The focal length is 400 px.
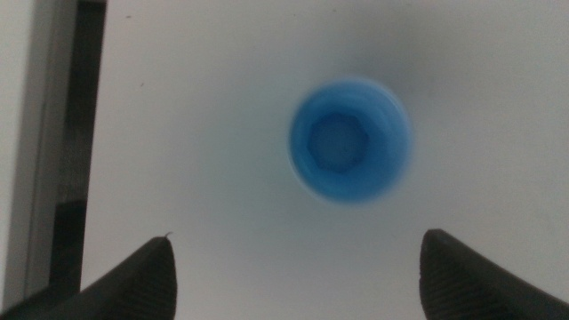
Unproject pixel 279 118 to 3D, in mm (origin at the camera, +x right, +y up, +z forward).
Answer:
(-7, 33, 302)

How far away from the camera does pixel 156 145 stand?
305mm

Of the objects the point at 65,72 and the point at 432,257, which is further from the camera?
the point at 65,72

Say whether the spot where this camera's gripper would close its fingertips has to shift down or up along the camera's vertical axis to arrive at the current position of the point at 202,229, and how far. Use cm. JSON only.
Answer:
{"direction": "down", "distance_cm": 2.3}

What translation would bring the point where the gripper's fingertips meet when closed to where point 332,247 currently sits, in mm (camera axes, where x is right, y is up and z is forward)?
(29, -36, 183)

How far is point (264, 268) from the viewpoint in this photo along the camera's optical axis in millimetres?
304

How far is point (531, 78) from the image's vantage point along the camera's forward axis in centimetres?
29.4

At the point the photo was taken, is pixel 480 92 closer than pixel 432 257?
No

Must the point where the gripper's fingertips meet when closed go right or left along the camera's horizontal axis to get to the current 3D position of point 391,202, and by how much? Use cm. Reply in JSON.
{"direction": "right", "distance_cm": 7.3}

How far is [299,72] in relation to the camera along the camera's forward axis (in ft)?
0.989

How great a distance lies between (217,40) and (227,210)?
0.128 metres

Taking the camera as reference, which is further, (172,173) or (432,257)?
(172,173)

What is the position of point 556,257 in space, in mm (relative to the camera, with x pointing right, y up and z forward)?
(195, -70, 294)

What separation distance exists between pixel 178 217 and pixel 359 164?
0.465 feet

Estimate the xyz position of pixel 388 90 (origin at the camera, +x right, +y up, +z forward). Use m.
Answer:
(0.074, 0.053, 0.299)

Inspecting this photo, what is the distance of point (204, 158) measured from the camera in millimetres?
304

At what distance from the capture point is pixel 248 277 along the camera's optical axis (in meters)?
0.304

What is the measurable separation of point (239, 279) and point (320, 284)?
0.200 ft

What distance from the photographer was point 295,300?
0.304 meters

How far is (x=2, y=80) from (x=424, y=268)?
1.110ft

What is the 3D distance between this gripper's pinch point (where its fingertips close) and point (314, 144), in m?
0.184

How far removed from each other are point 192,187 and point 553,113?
0.270 m

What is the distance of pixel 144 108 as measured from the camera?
0.998ft

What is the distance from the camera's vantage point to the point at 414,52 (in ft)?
0.978

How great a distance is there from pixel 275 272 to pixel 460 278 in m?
0.223
